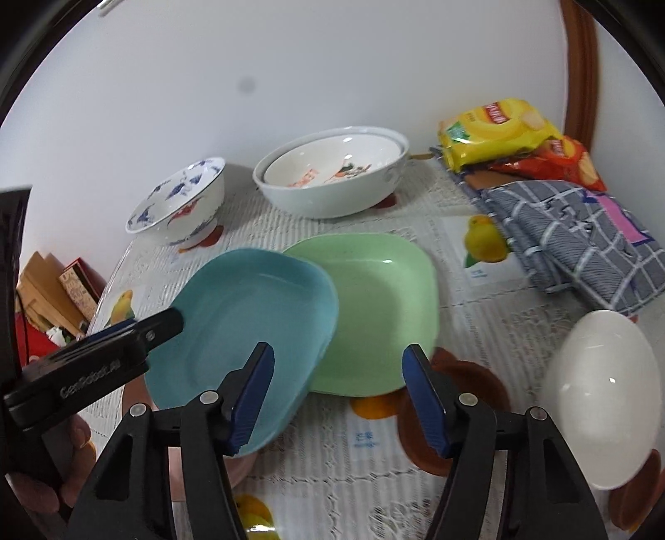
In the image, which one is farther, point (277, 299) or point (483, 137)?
point (483, 137)

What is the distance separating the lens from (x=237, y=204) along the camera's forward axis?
0.380 metres

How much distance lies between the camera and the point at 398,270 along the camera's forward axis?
9.04 inches

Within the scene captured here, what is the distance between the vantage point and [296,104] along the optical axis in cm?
31.7

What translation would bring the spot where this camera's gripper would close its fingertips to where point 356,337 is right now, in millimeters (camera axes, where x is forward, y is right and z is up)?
(69, 13, -5)

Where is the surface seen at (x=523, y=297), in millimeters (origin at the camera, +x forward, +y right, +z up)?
(185, 166, -13)

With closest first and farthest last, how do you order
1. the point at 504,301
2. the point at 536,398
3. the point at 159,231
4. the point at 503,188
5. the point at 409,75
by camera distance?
1. the point at 536,398
2. the point at 504,301
3. the point at 503,188
4. the point at 159,231
5. the point at 409,75

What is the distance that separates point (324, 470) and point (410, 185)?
0.335 m

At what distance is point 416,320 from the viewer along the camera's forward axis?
0.196m

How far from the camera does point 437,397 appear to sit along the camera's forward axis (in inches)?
2.86

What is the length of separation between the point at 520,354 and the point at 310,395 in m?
0.166

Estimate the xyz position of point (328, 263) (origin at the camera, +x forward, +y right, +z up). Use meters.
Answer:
(0.247, -0.008, 0.019)

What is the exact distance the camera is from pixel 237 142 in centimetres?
34.9

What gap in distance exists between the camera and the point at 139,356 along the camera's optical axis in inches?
3.52

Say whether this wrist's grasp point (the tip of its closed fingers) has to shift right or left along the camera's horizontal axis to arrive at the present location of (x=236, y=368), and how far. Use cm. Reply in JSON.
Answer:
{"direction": "left", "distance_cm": 7.2}

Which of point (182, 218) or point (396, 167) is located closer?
point (396, 167)

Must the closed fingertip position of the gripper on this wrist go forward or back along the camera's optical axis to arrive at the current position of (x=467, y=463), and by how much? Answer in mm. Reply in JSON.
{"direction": "back", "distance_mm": 84}

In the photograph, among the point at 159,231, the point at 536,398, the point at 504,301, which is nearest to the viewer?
the point at 536,398

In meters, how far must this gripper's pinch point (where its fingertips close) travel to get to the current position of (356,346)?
0.066

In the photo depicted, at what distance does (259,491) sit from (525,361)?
219mm

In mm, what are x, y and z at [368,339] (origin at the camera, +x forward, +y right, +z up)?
(194, 24, -44)

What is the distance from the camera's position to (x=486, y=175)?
0.970 ft

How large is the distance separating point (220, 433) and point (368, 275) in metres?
0.191

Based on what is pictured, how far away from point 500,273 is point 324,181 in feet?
0.840

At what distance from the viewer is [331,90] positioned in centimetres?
30.4

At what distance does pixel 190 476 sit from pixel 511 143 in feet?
1.323

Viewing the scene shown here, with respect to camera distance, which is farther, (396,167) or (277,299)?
(396,167)
